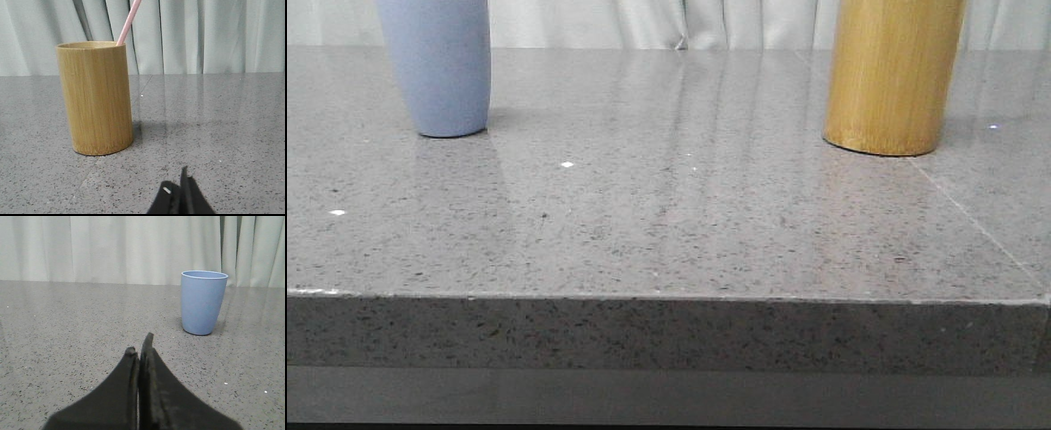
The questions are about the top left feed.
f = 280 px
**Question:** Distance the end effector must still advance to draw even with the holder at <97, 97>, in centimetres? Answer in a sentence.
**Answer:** Along where the gripper points, the separation between its tips and the holder at <97, 97> is 21.3 cm.

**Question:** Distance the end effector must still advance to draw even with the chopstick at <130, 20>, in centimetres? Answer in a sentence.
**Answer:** Along where the gripper points, the separation between its tips and the chopstick at <130, 20> is 25.4 cm.

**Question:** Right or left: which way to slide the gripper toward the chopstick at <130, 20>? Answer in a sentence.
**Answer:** With the gripper as reference, the chopstick at <130, 20> sits to the left.

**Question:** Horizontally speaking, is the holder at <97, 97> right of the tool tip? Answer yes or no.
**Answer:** No.

